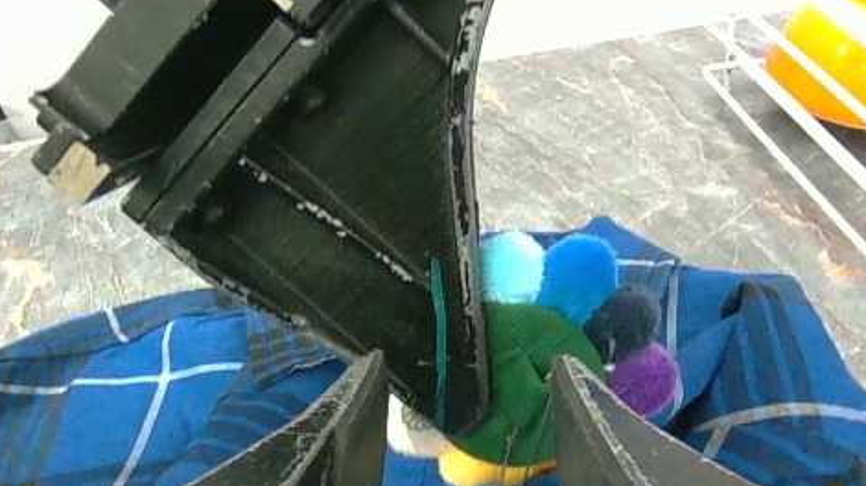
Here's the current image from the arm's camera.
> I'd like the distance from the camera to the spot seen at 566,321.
Roughly 161 millimetres from the viewpoint.
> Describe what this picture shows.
A black gripper reaches toward a green fabric object with colourful fuzzy pom-poms, lying on a blue plaid cloth on a grey stone-patterned surface, with part of a white wire rack and an orange object in the corner.
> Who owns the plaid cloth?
The photo can't tell me who owns it.
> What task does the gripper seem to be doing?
Grasping a colourful soft toy
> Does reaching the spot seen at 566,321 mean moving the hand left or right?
Right.
